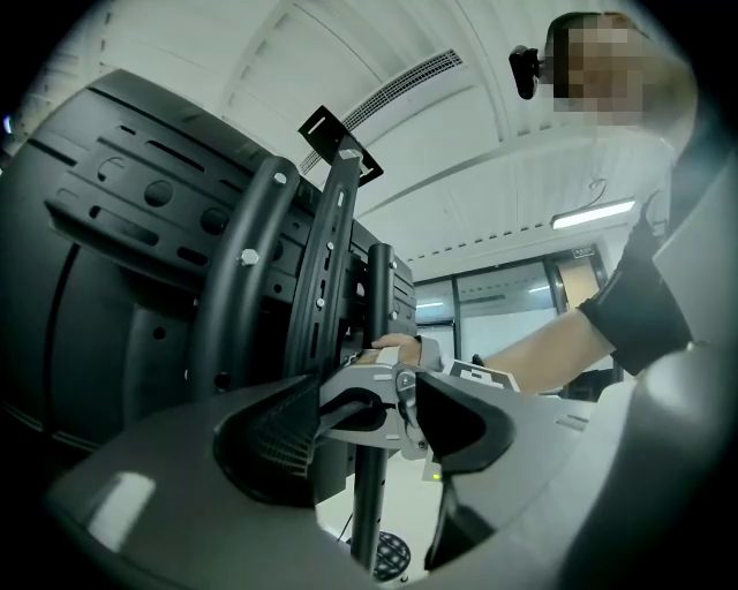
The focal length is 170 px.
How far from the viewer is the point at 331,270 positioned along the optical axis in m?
0.25

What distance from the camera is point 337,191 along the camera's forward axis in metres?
0.29

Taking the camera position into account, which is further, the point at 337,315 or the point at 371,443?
the point at 337,315

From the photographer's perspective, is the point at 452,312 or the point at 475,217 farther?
the point at 452,312

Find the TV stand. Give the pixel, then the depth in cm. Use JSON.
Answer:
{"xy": [325, 277], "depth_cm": 24.2}

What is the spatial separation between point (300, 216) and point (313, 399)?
34.8 centimetres

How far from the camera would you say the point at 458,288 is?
123.20 inches

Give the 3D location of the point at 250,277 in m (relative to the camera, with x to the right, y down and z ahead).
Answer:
(-0.091, -0.012, 0.120)

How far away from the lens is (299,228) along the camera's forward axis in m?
0.22

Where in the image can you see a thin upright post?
(367, 507)

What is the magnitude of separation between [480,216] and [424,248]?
1.09m

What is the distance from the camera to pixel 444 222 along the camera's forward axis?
222.7cm

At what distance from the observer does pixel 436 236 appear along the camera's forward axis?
256.9cm

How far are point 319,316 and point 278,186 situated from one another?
160mm

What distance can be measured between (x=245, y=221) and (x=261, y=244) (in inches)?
1.02

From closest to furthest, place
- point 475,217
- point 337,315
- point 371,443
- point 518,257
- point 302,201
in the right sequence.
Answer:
point 371,443, point 337,315, point 302,201, point 475,217, point 518,257

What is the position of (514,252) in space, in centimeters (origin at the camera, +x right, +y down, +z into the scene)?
(240.0, -65.4, 233.2)

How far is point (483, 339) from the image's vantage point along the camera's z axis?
8.355 ft

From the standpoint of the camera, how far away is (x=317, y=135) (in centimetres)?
36.9
